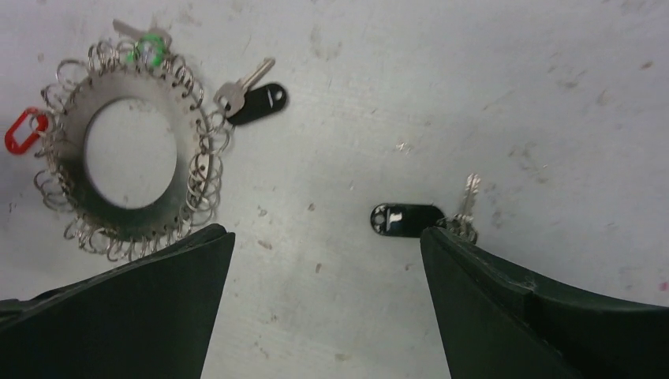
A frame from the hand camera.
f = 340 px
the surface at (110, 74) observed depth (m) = 0.27
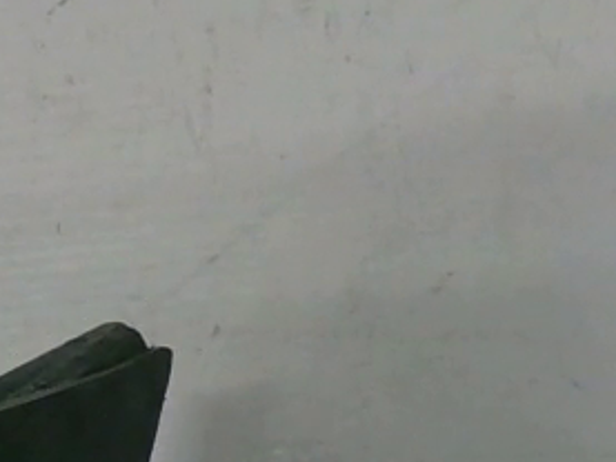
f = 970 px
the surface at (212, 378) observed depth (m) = 0.19
